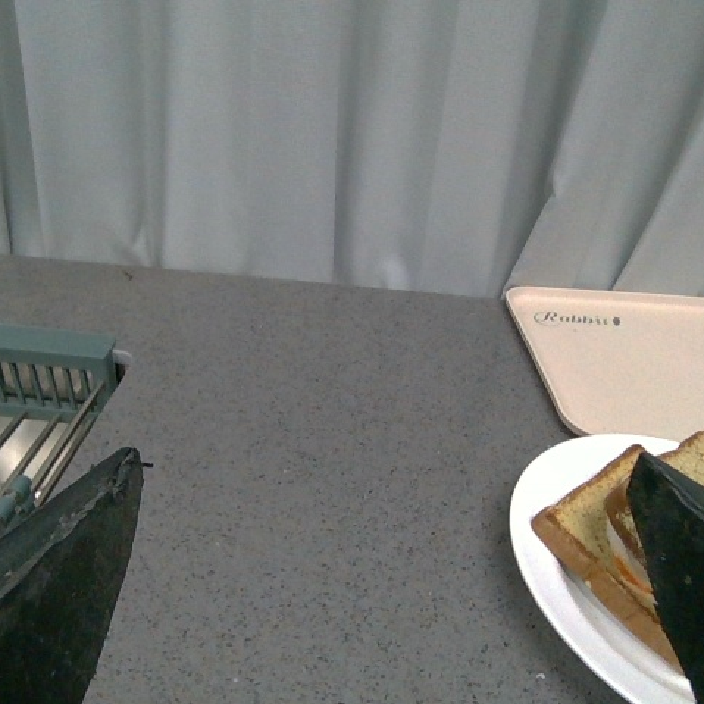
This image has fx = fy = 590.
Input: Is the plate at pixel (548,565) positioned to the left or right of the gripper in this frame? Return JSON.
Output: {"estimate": "right"}
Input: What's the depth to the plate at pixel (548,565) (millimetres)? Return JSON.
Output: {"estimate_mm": 354}
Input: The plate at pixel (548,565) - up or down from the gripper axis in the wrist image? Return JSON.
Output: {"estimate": "down"}
